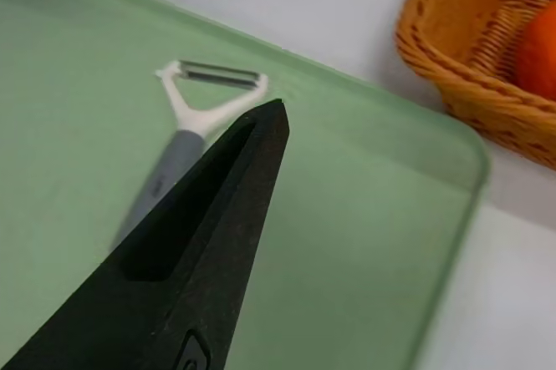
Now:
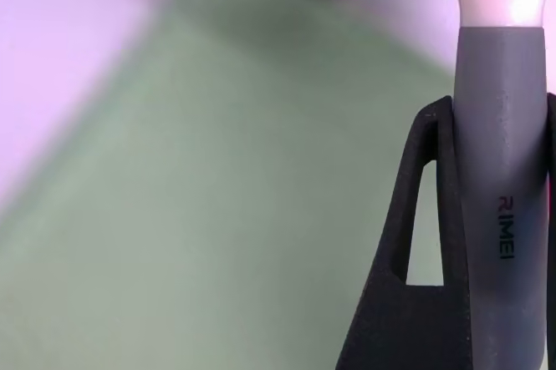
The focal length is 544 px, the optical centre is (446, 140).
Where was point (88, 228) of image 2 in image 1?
out of view
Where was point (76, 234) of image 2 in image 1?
out of view
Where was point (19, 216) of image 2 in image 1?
out of view
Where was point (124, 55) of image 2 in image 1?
out of view
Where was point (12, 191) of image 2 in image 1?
out of view
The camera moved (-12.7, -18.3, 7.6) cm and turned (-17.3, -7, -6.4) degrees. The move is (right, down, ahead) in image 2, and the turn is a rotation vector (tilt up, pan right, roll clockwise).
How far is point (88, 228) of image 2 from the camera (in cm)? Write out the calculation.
Same point in image 1: out of view, so can't triangulate
Depth by eye ≈ 24.2 cm
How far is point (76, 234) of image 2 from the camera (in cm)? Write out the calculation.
Same point in image 1: out of view, so can't triangulate
Depth by eye ≈ 24.1 cm
